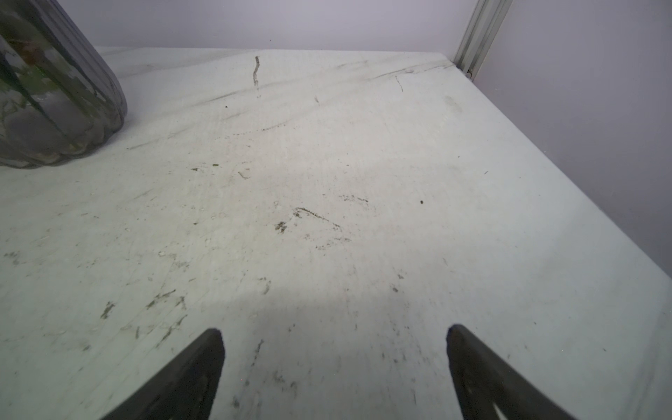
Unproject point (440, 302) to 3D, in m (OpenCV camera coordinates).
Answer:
(0.063, 0.054, 0.137)

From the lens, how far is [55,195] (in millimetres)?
158

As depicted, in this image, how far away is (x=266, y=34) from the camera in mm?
325

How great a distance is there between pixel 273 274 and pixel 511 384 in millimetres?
112

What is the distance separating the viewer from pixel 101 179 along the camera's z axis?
0.17 metres

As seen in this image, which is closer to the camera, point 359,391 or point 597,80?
point 359,391

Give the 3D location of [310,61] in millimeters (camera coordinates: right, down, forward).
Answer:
(-28, -175, 312)

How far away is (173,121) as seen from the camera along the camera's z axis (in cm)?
21.4

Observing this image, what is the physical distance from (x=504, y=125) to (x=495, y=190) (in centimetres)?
10.5

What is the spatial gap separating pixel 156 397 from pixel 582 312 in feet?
0.69

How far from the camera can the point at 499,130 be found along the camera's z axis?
24.8 cm

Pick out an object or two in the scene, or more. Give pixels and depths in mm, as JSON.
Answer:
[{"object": "dark ribbed vase", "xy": [55, 91], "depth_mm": 151}]

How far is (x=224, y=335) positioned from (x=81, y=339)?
2.59 inches

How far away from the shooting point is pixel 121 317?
119mm

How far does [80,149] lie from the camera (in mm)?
172

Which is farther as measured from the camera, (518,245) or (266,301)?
(518,245)

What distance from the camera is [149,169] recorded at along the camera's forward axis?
0.18 m

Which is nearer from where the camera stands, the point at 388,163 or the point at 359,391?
the point at 359,391
